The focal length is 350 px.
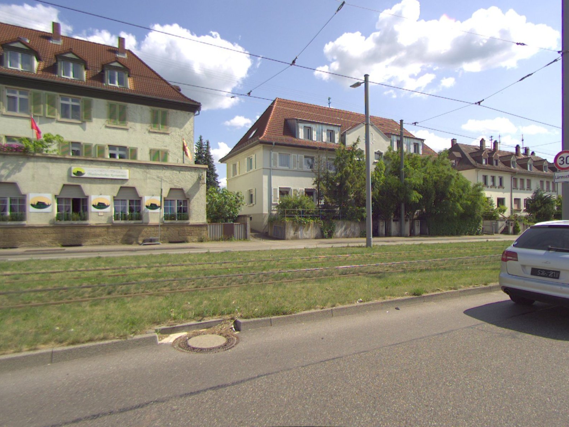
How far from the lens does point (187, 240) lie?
22.9 meters

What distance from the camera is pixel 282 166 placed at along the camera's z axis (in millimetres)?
32563

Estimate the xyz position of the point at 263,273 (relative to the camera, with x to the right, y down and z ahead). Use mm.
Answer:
(-520, 1450, 8840)

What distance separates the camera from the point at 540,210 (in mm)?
45652

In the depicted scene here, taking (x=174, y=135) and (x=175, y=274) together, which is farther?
(x=174, y=135)

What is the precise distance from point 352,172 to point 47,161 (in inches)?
836

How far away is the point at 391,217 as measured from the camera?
3274cm

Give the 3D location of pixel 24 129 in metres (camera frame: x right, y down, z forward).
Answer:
(-16.94, -5.25, 24.12)

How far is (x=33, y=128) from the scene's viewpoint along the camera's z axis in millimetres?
20866

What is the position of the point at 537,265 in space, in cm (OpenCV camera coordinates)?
(355, 70, 468)

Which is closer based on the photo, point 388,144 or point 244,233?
point 244,233

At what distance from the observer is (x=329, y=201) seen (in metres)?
30.2

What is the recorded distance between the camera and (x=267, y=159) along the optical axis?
31879 millimetres

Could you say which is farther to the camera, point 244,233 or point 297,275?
point 244,233

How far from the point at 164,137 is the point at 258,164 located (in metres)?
8.18

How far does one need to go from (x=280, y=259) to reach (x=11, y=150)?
57.0ft

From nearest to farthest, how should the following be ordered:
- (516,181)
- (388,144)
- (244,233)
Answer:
1. (244,233)
2. (388,144)
3. (516,181)

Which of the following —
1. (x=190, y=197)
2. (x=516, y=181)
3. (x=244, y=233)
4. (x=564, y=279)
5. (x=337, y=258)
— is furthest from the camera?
(x=516, y=181)

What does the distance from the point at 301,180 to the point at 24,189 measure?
20.7 metres

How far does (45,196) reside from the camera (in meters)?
20.7

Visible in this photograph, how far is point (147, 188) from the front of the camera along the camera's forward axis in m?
23.1

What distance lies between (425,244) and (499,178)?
129 ft

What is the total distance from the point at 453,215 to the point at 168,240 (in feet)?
94.6
